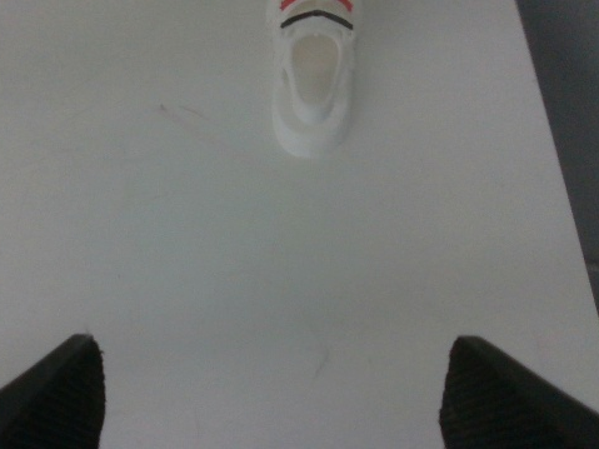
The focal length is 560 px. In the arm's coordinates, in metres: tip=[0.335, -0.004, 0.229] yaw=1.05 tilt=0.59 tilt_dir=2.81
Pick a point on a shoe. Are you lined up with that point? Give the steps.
Shoe: at (315, 74)
Spot straight below the gripper: (300, 360)
Error right in the picture: about 0.011 m
Error up in the picture: about 0.175 m
Picture right, in the arm's axes = (cos(yaw), sin(yaw)) = (cos(1.05), sin(1.05)) = (0.498, 0.867)
Picture up, in the arm's axes = (-sin(yaw), cos(yaw)) = (-0.867, 0.498)
Move = error right * picture right + error up * picture up = 0.011 * (0.498, 0.867) + 0.175 * (-0.867, 0.498) = (-0.146, 0.097) m
Target = tip + move = (0.335, -0.004) + (-0.146, 0.097) = (0.189, 0.093) m
Distance to move = sqrt((-0.146)^2 + 0.097^2) = 0.175 m
Lined up (within 0.02 m)? 0.175 >= 0.02, so no
